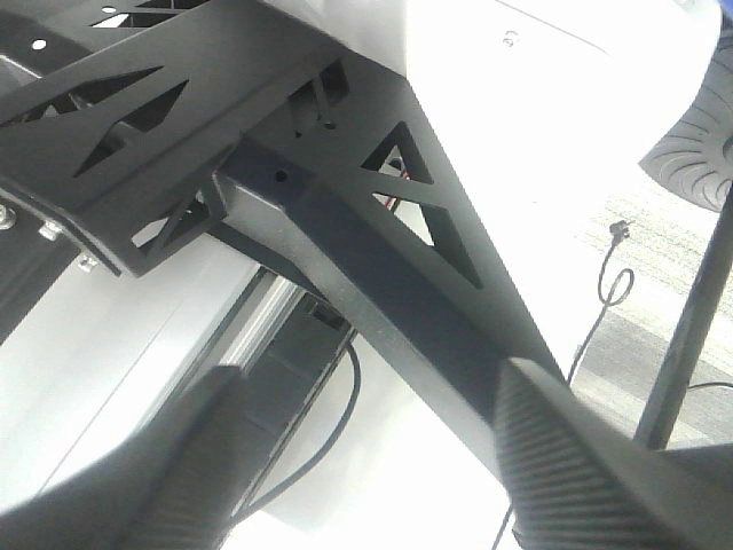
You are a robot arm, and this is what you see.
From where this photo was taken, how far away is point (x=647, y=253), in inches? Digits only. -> 63.4
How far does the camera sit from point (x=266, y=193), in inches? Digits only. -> 11.9
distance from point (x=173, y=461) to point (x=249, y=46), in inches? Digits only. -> 12.5
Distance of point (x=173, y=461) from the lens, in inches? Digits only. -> 3.2
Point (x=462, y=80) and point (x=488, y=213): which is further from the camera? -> point (x=488, y=213)
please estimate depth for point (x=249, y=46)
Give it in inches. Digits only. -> 13.9
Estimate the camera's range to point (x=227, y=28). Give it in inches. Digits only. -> 14.0
